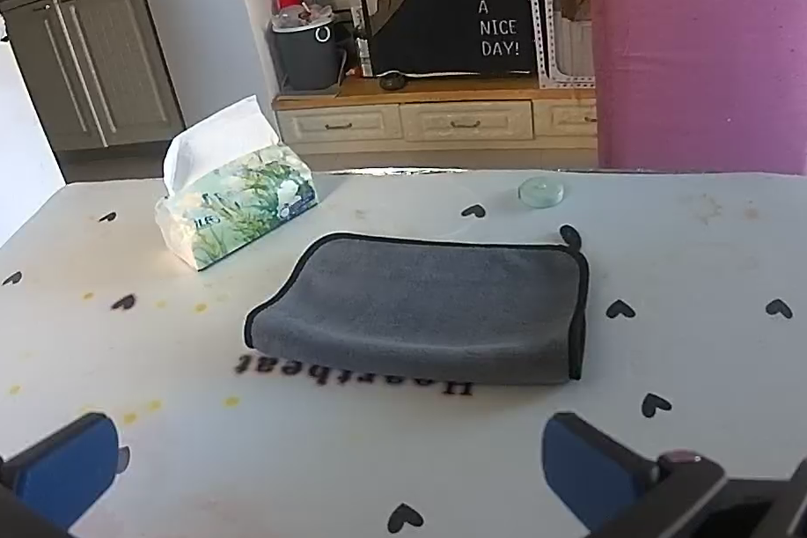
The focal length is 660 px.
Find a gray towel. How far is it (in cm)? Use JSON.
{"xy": [426, 311], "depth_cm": 58.1}
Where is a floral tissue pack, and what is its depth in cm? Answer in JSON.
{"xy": [235, 183], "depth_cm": 72.7}
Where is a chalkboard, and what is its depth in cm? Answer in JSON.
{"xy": [465, 12], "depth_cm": 210.1}
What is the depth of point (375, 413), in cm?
51.2
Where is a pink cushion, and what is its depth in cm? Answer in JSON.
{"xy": [709, 56], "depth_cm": 161.6}
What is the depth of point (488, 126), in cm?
223.9
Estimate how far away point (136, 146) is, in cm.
294.1
